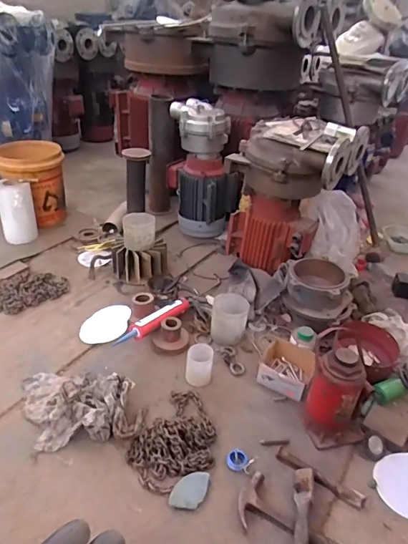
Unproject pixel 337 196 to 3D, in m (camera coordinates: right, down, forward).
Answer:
(0.527, -0.298, 1.694)

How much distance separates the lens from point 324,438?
3.781ft

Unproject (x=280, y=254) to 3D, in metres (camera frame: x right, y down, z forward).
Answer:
(0.298, -0.068, 1.659)

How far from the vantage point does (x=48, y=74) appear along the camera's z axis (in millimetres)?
2562

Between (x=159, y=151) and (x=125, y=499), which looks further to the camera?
(x=159, y=151)

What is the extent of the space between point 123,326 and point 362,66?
6.674 feet

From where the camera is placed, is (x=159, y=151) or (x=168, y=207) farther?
(x=168, y=207)

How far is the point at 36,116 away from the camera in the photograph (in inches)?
100.56

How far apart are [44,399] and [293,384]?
70.4cm

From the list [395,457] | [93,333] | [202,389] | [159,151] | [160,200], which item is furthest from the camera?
[160,200]

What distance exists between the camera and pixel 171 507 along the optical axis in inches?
38.26

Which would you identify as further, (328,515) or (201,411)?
(201,411)

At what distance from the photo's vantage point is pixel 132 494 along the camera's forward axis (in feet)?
3.248

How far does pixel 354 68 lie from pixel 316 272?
1491 millimetres

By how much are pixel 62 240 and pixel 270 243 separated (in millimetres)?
987

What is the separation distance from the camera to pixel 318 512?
1.001 meters

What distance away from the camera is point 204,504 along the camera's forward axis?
3.248 feet

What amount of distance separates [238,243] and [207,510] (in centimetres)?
101.4

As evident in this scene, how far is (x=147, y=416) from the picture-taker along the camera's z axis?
117.0 cm

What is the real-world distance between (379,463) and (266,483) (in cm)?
30.3

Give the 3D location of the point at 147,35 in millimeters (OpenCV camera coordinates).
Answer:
(-277, -1165, 2112)

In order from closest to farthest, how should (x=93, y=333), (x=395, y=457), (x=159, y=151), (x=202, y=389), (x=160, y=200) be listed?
(x=395, y=457)
(x=202, y=389)
(x=93, y=333)
(x=159, y=151)
(x=160, y=200)

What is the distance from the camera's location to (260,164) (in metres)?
1.458
